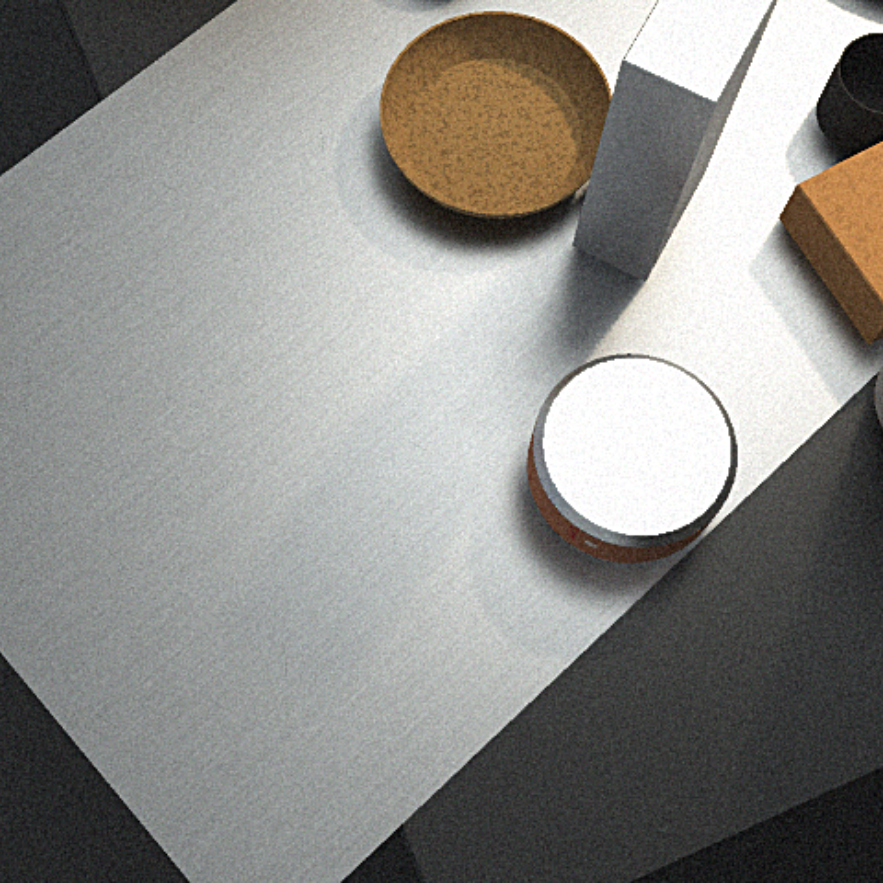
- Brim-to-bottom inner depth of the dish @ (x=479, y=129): 1.9 cm
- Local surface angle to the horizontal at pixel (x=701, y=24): 0°
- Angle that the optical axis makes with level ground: 71°
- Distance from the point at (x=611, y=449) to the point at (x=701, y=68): 15.6 cm
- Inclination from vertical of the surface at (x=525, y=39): 33°
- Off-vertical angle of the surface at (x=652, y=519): 90°
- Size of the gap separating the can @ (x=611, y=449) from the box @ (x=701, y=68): 4.9 cm
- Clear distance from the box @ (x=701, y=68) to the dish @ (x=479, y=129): 0.5 cm
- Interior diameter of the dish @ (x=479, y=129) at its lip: 10.6 cm
